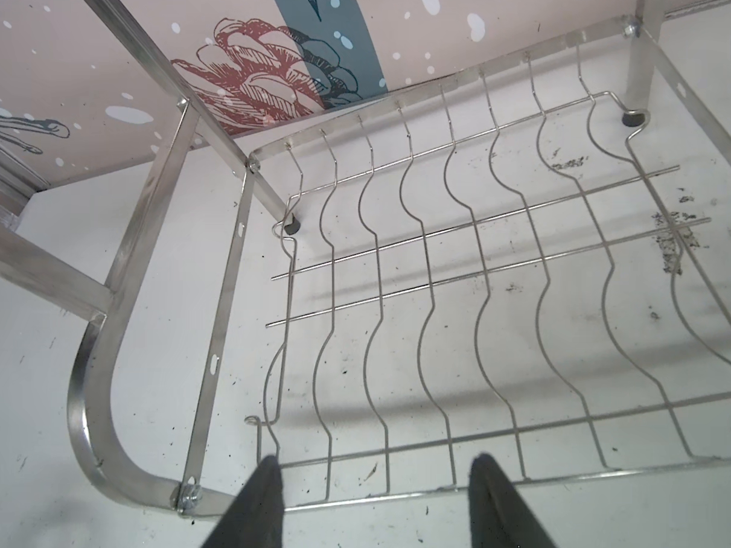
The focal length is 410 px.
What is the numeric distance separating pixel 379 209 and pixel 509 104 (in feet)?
0.516

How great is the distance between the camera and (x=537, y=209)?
30.6 centimetres

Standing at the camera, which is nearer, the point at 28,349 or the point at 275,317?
the point at 275,317

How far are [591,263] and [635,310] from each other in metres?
0.039

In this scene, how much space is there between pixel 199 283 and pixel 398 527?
279 mm

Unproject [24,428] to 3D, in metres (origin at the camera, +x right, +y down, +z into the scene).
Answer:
(-0.323, 0.136, 0.407)

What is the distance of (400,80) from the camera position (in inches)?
18.50

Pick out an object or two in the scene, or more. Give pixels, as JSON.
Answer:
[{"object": "dish rack", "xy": [218, 324]}]

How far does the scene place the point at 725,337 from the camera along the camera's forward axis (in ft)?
0.740

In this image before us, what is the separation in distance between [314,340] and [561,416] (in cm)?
17.9

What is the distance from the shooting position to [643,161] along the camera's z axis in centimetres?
29.2

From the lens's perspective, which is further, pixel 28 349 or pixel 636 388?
pixel 28 349

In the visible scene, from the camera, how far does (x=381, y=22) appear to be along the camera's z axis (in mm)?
425

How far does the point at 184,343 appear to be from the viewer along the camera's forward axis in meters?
0.380

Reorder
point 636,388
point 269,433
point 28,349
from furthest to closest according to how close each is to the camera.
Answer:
point 28,349 > point 269,433 > point 636,388

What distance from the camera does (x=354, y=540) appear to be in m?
0.253

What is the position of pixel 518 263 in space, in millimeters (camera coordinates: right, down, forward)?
(111, -8, 290)

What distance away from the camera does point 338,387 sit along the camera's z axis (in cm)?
30.1
